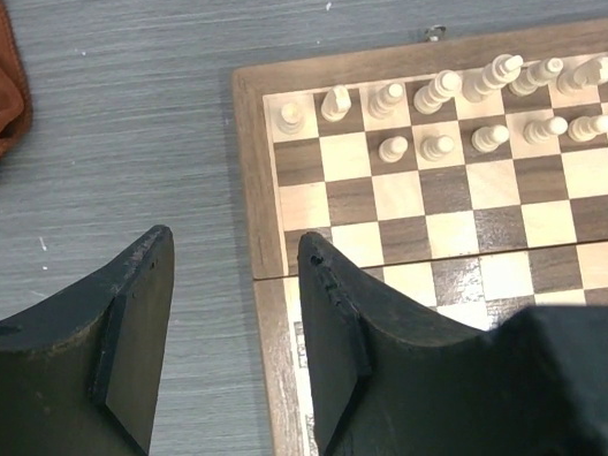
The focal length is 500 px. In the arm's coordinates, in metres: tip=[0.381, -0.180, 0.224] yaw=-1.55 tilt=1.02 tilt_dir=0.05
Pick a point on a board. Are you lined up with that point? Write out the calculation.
Board: at (562, 220)
Where the gripper would land if lowered vertically: (251, 249)
Error right in the picture ≈ 0.199 m
Error up in the picture ≈ 0.018 m
Picture right, in the arm's axes = (cos(yaw), sin(yaw)) = (cos(-1.55), sin(-1.55)) = (0.021, -1.000)
Picture up, in the arm's axes = (-sin(yaw), cos(yaw)) = (1.000, 0.021)
Move = error right * picture right + error up * picture up = 0.199 * (0.021, -1.000) + 0.018 * (1.000, 0.021) = (0.022, -0.199) m
Goal = tip + move = (0.381, -0.180) + (0.022, -0.199) = (0.403, -0.379) m
Distance to move = sqrt(0.022^2 + (-0.199)^2) = 0.200 m
Lined up (within 0.02 m)? 0.200 >= 0.02, so no
